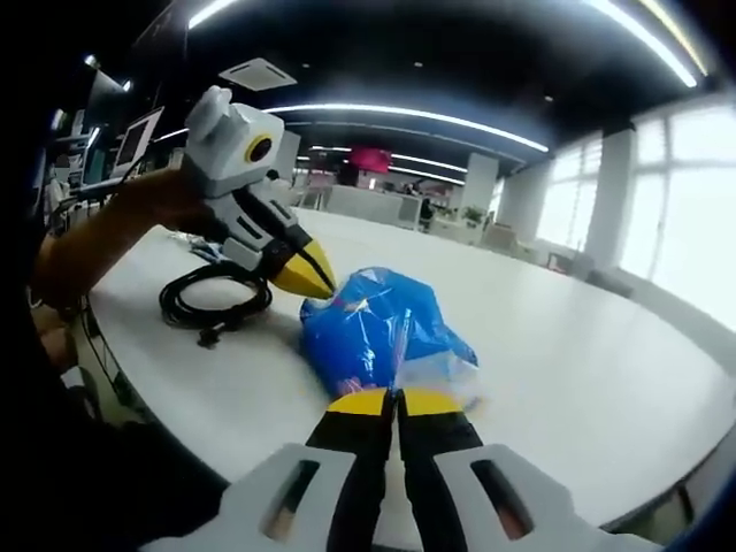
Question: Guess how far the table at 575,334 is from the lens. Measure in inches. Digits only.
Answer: 12.6

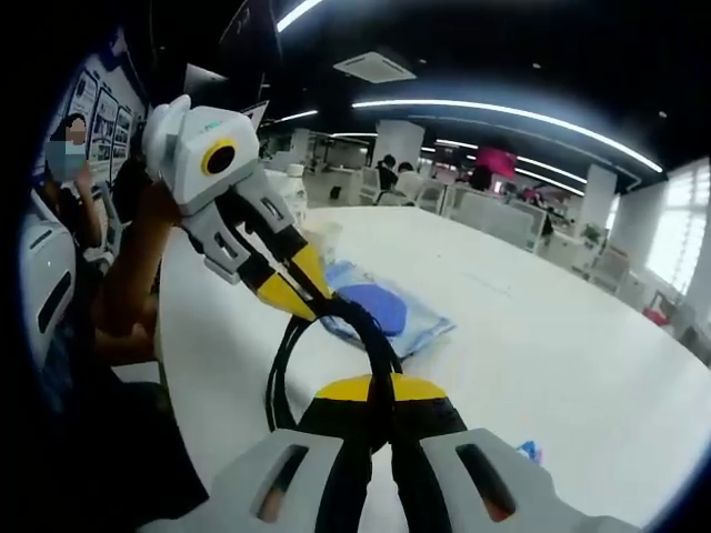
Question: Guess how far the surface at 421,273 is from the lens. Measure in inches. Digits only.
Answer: 18.8

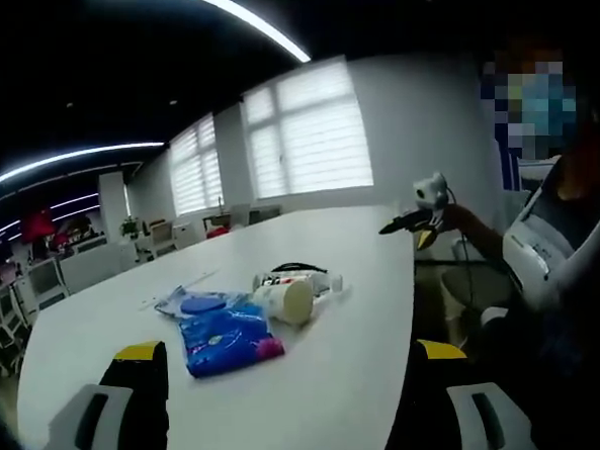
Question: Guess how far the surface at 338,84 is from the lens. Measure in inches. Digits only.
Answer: 87.5

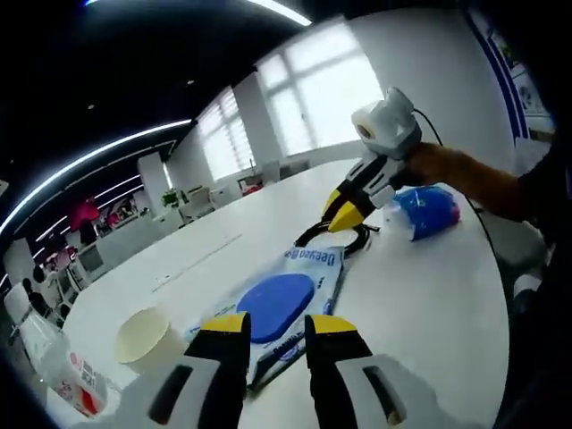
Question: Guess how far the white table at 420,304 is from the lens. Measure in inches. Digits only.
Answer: 5.8

